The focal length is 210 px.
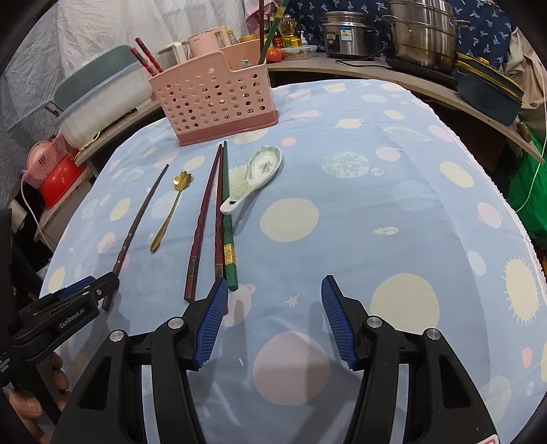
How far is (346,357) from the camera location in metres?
0.070

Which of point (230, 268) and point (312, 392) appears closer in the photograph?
point (312, 392)

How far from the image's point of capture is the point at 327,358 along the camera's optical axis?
107 mm

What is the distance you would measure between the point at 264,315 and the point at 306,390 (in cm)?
5.9

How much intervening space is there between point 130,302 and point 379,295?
21.2 cm

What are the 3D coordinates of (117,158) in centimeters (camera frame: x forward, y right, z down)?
(41.3, -40.6, -18.5)

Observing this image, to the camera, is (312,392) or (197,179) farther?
(197,179)

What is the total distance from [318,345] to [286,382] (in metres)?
0.031

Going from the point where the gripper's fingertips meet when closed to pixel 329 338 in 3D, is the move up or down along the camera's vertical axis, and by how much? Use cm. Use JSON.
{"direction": "down", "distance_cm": 3.1}

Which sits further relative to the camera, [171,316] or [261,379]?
[171,316]

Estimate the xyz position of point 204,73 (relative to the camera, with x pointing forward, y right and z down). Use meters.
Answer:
(0.232, -0.101, -0.224)

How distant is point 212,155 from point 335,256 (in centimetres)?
23.2

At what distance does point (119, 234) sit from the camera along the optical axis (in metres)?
0.226

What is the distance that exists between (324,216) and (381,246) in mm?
55

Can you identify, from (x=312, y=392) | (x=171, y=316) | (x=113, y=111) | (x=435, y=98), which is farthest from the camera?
(x=113, y=111)

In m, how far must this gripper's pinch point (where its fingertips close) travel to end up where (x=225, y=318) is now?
0.047

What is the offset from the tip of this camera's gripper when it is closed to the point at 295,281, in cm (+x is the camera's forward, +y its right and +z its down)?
(1.8, 1.3, 0.0)

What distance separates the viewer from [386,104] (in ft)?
0.953

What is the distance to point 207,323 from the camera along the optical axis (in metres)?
0.081

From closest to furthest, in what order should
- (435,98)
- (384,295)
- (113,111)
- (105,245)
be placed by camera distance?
(384,295) < (105,245) < (435,98) < (113,111)

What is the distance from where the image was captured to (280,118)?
32.1 cm

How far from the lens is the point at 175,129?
31.9 cm

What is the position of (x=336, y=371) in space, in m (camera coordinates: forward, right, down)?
(0.101, 0.036, 0.083)

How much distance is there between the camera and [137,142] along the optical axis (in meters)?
0.411

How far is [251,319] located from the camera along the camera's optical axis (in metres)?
0.136

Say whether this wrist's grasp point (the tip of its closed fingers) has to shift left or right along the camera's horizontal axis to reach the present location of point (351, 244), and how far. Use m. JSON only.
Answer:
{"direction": "right", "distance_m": 0.058}

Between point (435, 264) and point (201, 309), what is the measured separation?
0.157 metres
